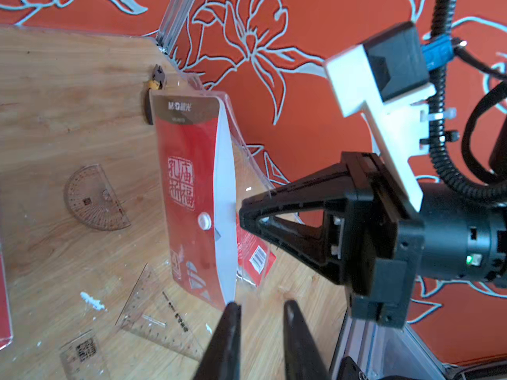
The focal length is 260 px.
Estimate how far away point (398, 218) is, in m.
0.141
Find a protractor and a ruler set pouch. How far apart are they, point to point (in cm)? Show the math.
Protractor: pixel (96, 200), depth ≈ 34.5 cm
Ruler set pouch: pixel (193, 196), depth ≈ 17.9 cm
Offset in the image plane ≈ 17.1 cm
Depth offset = 34.5 − 17.9 = 16.6 cm
Total distance = √(offset in the image plane² + depth offset²) = √(17.1² + 16.6²) = 23.8 cm
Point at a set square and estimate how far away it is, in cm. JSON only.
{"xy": [160, 319], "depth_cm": 31.2}
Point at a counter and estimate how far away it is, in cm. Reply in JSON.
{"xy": [13, 99], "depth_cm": 35.5}
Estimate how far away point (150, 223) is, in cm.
37.2
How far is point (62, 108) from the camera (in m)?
0.392
